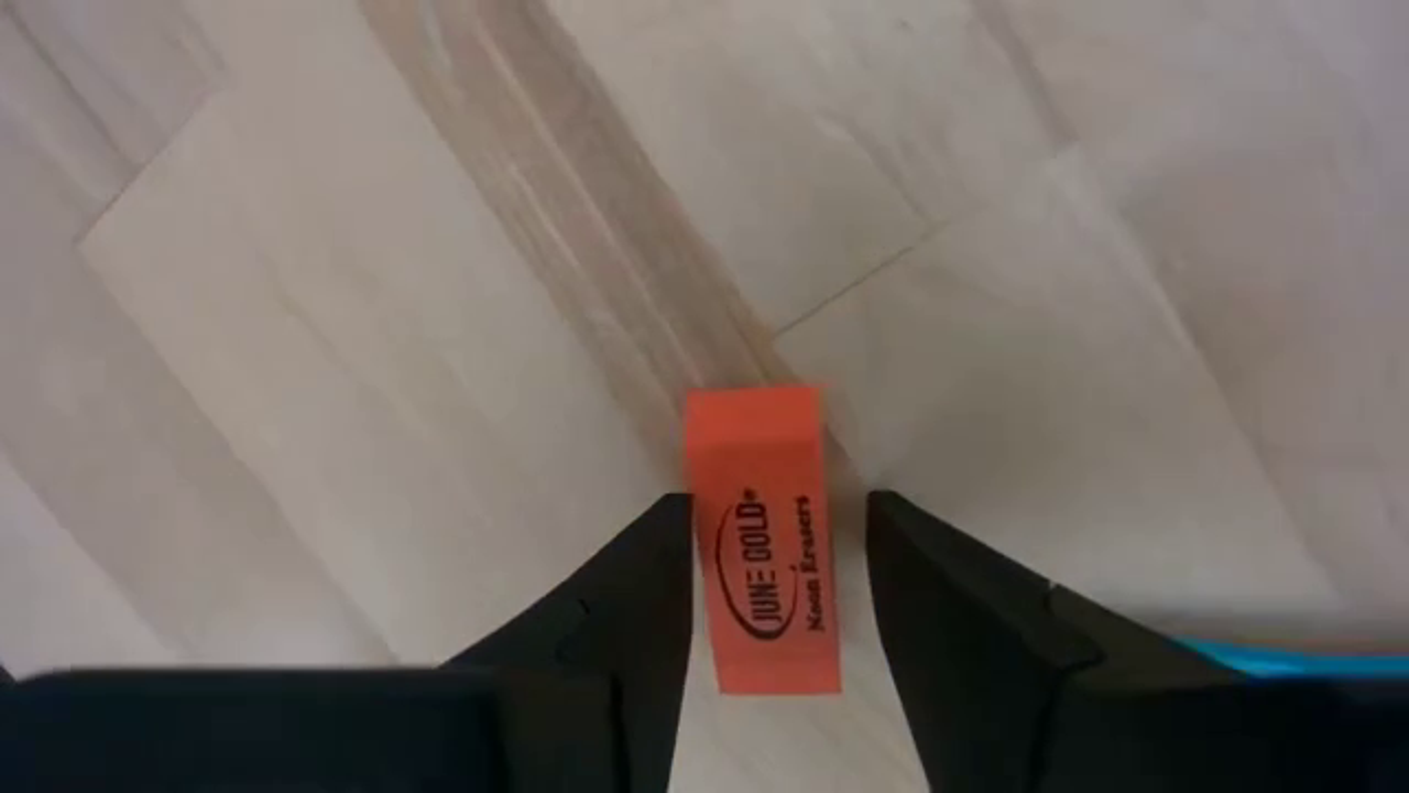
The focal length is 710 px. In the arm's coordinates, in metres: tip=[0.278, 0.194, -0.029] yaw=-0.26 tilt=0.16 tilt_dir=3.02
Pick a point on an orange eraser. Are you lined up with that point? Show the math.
Orange eraser: at (758, 540)
Where the gripper would land: (775, 520)
Offset right in the picture ≈ -0.002 m
Offset up in the picture ≈ 0.007 m, after correcting for the viewing angle (in raw pixels, the point is below the landing spot)
Picture right, in the arm's axes = (cos(yaw), sin(yaw)) = (cos(-0.26), sin(-0.26)) = (0.966, -0.257)
Picture up, in the arm's axes = (-sin(yaw), cos(yaw)) = (0.257, 0.966)
Move = offset right * picture right + offset up * picture up = -0.002 * (0.966, -0.257) + 0.007 * (0.257, 0.966) = (0.000, 0.007) m
Goal = tip + move = (0.278, 0.194) + (0.000, 0.007) = (0.278, 0.201) m
Distance to move = sqrt(0.000^2 + 0.007^2) = 0.007 m
Lined up (within 0.02 m)? 0.007 < 0.02, so yes
